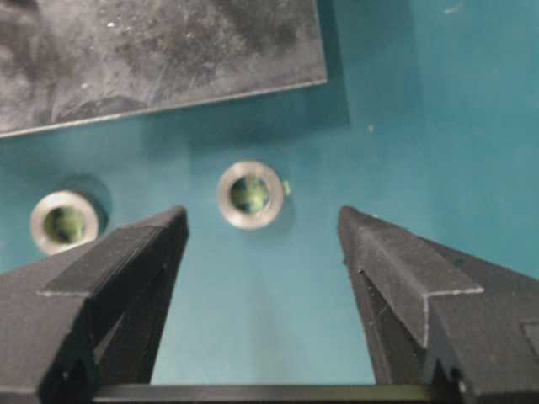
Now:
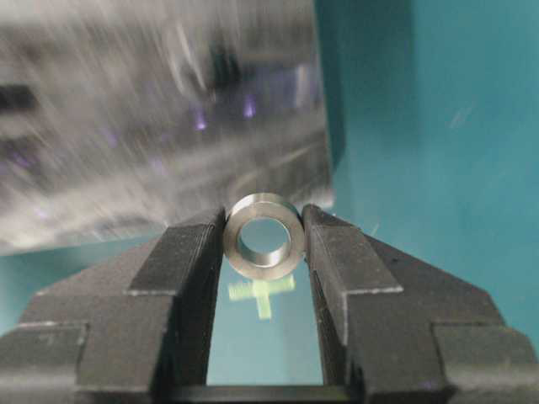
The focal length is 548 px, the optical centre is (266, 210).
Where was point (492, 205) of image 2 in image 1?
[496, 96]
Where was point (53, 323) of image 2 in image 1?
out of view
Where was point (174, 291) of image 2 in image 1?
on the gripper
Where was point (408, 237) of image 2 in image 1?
[409, 134]
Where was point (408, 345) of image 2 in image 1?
on the gripper
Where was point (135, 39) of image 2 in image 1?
out of view
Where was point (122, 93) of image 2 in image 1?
out of view
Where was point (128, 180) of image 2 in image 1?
[108, 56]
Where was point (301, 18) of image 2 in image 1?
out of view
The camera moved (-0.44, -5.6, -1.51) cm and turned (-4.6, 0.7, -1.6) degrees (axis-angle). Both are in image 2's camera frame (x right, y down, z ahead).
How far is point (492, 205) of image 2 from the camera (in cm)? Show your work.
Match in image 1: (496, 96)
Lens distortion: small
Corrected for the turn = (496, 96) rotated by (4.6, -0.7, 1.6) degrees = (496, 56)
Disparity in y = 56 - 205 = -149 px
Pixels from centre = 56 - 210 = -154 px
Depth = (focal length * move down - pixels from centre * move ahead) / disparity = (548 * (-5.6) - (-154) * (-1.51)) / (-149) = (-3068.8 - 232.54) / (-149) = -3301.34 / (-149) = 22.2 cm
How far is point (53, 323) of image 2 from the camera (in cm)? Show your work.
Match in image 1: out of view, so can't triangulate
Depth ~ 8.1 cm
